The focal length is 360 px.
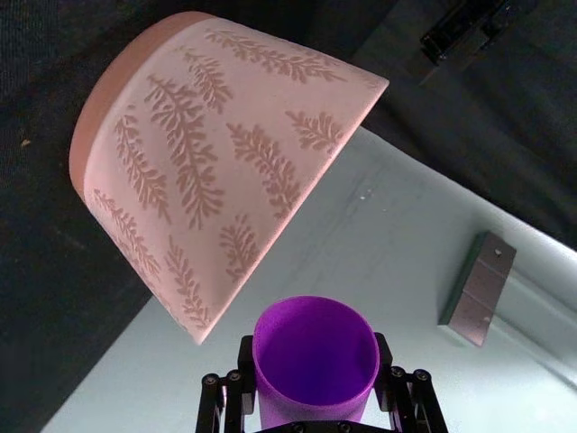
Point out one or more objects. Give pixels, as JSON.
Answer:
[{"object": "cup", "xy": [313, 357]}]

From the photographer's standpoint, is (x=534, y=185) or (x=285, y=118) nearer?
(x=285, y=118)

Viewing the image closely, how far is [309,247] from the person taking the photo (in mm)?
768

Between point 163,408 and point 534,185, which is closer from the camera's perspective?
point 163,408

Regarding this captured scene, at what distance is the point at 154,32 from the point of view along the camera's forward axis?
0.374 ft

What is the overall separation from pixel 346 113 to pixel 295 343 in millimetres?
108

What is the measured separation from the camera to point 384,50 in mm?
782

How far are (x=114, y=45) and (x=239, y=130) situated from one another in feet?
0.158

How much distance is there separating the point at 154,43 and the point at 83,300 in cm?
17.1

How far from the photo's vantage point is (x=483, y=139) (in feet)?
2.628

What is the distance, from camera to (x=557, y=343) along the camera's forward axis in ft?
2.716

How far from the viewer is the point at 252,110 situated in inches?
4.01

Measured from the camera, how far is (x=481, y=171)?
83.3cm

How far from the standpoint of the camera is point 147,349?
64.3cm

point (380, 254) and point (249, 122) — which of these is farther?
point (380, 254)

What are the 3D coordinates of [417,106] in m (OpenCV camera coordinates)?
(0.297, -0.252, 0.809)

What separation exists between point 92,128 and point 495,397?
36.24 inches

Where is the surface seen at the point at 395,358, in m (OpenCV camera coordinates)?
(0.223, 0.295, 0.736)
